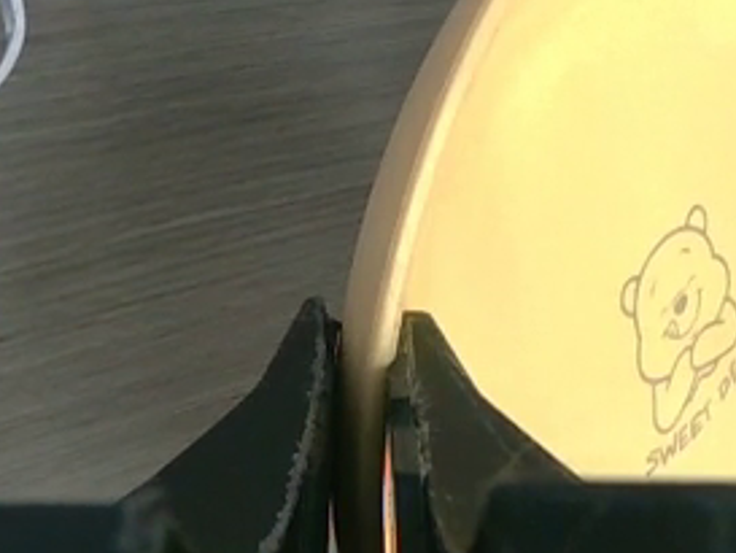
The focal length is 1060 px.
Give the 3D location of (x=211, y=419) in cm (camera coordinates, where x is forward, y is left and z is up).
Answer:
(32.5, 4.7, -4.3)

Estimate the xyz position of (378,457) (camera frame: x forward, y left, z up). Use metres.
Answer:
(0.123, -0.001, -0.021)

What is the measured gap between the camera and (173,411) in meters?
0.320

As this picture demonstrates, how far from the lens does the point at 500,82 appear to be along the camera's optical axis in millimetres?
159

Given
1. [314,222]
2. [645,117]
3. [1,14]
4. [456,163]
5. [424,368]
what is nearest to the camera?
[424,368]

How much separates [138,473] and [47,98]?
0.113 m

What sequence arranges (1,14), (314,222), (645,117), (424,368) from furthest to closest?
(314,222)
(1,14)
(645,117)
(424,368)

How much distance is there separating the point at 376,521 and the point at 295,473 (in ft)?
0.124

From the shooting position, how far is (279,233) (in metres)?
0.340

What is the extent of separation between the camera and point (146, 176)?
322mm

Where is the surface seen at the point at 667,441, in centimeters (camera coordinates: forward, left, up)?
(20.5, -5.8, -3.1)

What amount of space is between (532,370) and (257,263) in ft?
0.563

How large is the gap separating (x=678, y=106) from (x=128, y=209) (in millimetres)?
182

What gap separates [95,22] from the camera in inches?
12.49

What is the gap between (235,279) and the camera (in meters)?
0.332

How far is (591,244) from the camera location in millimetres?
182

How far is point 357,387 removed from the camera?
12.3 cm

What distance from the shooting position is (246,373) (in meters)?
0.332

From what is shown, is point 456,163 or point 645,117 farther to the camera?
point 645,117

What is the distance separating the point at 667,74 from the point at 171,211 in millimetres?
179

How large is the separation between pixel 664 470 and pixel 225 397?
0.521 feet

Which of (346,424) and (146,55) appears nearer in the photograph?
(346,424)
